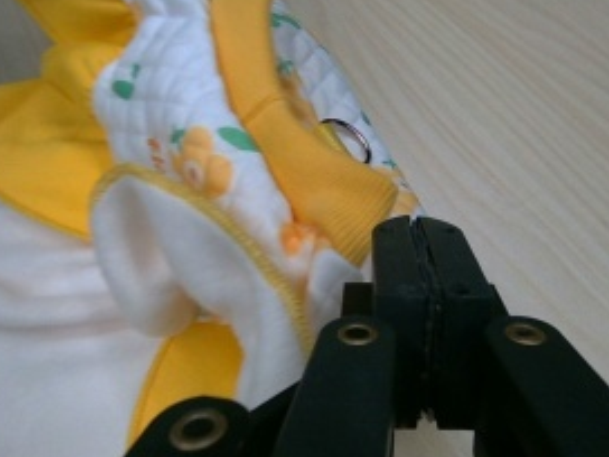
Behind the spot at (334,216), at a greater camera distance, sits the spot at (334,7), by 0.151 meters.
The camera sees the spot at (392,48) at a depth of 0.249 meters.
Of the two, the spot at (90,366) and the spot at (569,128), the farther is the spot at (569,128).
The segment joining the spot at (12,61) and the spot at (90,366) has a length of 0.163 meters.
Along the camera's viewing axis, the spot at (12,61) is 0.256 meters out.
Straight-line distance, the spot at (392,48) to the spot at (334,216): 0.167 meters.
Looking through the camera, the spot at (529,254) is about 0.192 meters away.
